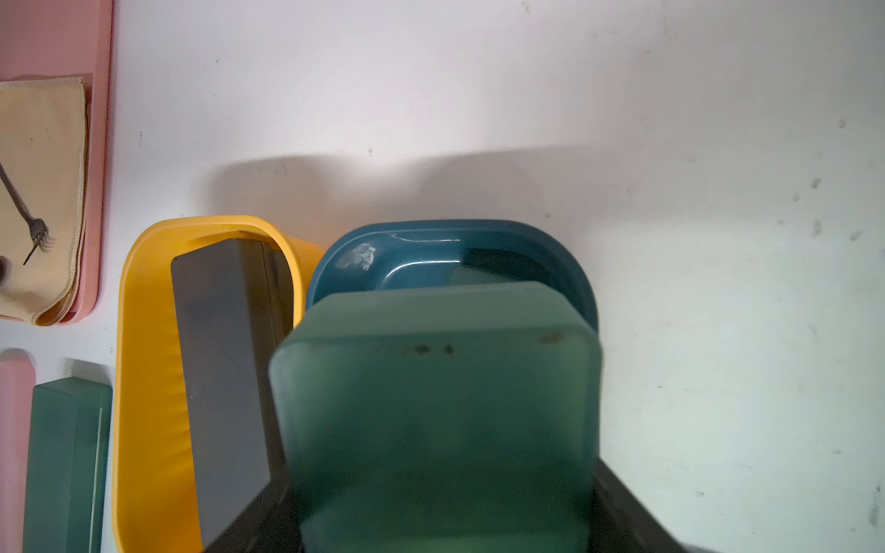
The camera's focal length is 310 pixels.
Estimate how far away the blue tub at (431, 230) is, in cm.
16.8
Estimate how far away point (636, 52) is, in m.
0.21
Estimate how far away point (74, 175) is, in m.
0.33
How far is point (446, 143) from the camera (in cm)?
23.6
